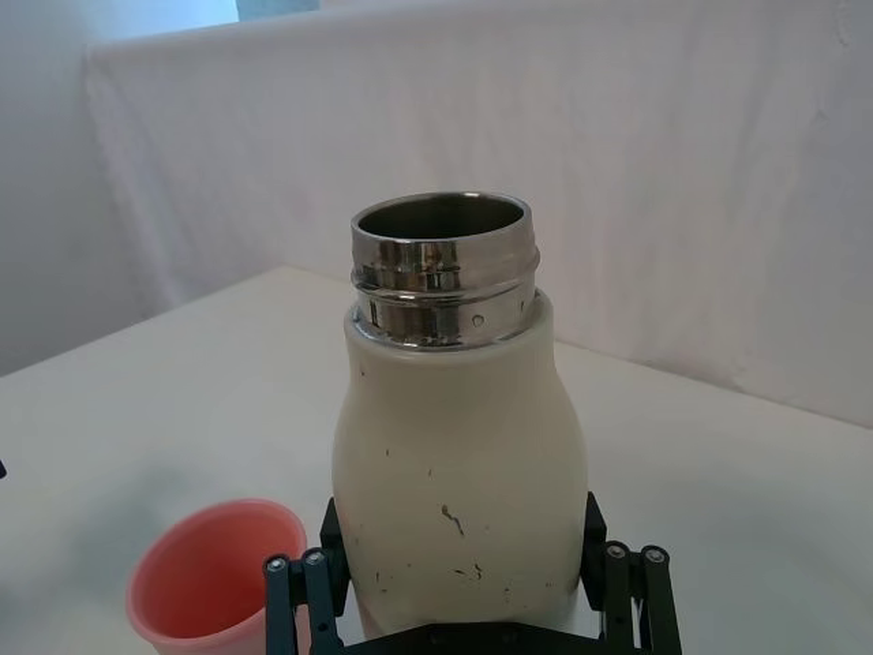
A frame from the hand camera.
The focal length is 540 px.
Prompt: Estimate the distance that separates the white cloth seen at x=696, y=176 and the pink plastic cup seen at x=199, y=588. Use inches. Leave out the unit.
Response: 15.2

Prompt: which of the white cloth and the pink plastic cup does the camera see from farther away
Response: white cloth

